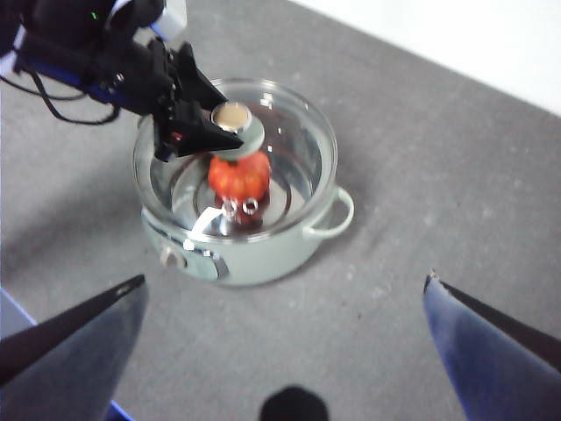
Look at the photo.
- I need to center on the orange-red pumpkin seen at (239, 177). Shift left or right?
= left
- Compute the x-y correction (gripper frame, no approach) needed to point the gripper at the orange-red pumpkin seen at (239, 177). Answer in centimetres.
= left 5.8 and down 6.6
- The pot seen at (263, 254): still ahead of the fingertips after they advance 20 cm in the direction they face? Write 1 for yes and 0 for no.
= 1
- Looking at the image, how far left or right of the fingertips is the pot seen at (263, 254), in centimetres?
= left 2.6
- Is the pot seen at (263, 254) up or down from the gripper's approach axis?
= down
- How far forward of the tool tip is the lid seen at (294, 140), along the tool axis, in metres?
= 0.415
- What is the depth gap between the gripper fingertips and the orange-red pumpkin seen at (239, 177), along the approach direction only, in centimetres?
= 34.9
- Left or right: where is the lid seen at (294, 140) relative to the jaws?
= right
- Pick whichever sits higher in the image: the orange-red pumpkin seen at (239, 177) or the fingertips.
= the orange-red pumpkin seen at (239, 177)
